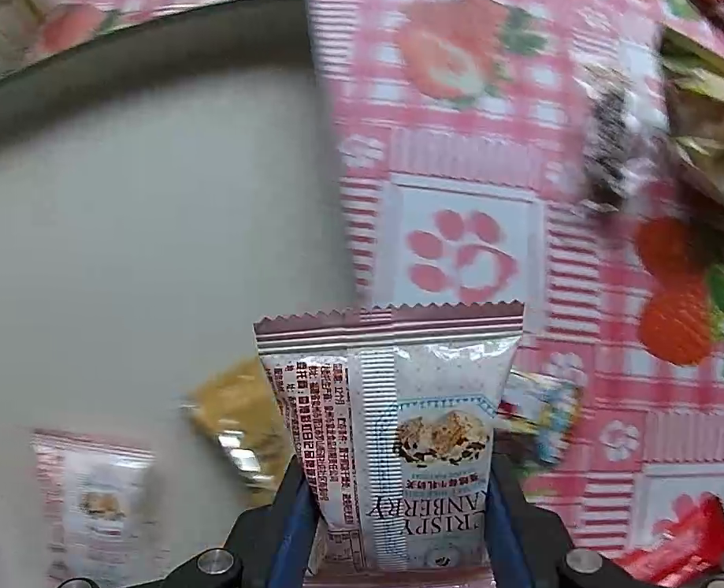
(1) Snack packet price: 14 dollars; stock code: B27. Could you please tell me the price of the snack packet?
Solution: 14 dollars
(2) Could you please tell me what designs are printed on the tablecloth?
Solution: It has pink and white checks and stripes with strawberries and paw prints.
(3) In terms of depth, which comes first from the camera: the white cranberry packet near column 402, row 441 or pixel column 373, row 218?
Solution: the white cranberry packet near column 402, row 441
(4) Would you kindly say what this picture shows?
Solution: A gripper is holding a small snack packet above a tray and a patterned tablecloth with other wrapped items around.
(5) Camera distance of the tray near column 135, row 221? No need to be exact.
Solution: 20 cm
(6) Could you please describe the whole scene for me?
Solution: A black and blue gripper holds a white and pink packet labelled as crispy cranberry near the bottom of the view. A pale tray fills much of the left side, with a similar packet and a gold one nearby. On the right, a pink and white tablecloth with fruit and paw prints has several other wrapped items on it.
